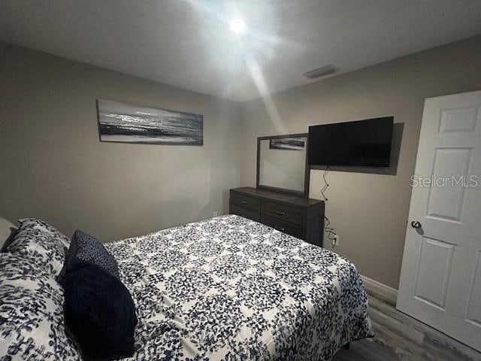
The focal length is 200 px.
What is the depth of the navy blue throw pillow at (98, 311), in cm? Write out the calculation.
Endpoints: (91, 263), (91, 360)
Physical span ≈ 39.2 cm
Span in pixels = 360 - 263 = 97 px
Depth = focal length · physical span / span in pixels = 200 · 39.2 / 97 = 80.8 cm
